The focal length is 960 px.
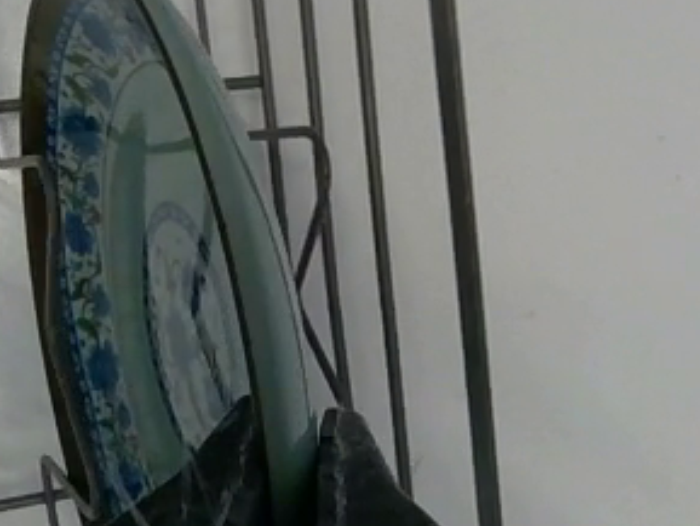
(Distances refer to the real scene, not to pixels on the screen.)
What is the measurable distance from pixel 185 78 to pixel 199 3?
6.33 inches

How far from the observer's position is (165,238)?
185mm

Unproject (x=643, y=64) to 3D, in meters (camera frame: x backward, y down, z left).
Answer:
(-0.332, -0.068, -0.101)

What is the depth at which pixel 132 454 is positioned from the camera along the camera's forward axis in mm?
212

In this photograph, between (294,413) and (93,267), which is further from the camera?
(93,267)

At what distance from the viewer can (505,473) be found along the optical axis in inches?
12.97

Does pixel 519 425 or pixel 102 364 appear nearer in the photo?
pixel 102 364

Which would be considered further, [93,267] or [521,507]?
[521,507]

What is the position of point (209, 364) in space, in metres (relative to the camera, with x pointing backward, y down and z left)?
(-0.180, 0.019, 0.027)

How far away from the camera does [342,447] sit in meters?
0.119

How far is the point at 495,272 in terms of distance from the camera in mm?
322

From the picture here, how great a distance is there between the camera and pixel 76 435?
23.3 centimetres

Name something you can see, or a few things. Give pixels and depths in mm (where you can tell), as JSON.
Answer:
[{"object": "end wires", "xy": [446, 93]}, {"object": "small teal-patterned plate", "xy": [146, 214], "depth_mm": 189}]

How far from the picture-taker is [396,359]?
0.313 metres

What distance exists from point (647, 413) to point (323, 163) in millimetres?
151

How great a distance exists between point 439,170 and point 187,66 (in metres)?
0.184

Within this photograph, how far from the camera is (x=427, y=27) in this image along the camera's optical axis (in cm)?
30.9

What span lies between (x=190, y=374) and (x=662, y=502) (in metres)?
0.229
